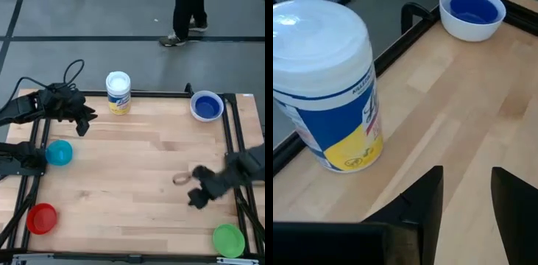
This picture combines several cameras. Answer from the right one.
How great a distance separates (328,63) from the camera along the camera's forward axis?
0.703ft

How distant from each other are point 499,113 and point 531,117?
0.218 ft

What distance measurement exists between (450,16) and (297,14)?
38.3 cm

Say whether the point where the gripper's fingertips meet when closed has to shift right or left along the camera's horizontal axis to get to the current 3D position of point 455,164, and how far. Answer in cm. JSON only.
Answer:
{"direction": "right", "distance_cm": 5.5}

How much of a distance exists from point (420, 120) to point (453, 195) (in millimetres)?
150

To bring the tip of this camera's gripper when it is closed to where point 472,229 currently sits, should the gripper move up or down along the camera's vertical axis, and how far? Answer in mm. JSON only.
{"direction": "down", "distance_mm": 122}

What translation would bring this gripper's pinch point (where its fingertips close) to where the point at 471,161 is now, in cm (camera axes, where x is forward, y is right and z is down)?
(28.8, 8.4, 2.9)

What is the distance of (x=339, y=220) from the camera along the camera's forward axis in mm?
346

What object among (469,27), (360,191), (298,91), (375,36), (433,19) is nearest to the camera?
(298,91)

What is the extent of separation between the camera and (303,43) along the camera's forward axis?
8.78 inches

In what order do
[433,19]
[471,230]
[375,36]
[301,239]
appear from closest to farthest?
[301,239] < [471,230] < [433,19] < [375,36]

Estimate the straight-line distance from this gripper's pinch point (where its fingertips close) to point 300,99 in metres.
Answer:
0.18

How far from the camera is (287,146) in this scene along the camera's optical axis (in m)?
0.39

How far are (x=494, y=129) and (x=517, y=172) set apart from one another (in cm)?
9.2

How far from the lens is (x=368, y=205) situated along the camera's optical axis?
35.7 cm

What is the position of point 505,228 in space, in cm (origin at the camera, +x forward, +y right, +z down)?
(8.2, 3.6, 3.5)

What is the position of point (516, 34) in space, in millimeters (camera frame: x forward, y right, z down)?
(591, 291, -261)

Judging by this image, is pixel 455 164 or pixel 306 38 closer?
pixel 306 38

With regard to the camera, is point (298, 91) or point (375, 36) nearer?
point (298, 91)

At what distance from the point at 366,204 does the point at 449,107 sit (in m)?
0.23

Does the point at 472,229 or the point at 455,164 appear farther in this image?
the point at 455,164

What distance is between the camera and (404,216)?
0.203 ft

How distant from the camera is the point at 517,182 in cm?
8.1

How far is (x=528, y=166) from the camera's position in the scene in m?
0.39

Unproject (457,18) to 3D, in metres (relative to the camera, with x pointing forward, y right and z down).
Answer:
(0.527, 0.117, -0.257)

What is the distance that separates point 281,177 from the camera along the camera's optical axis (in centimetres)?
38.1

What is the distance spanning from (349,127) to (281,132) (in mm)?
1317
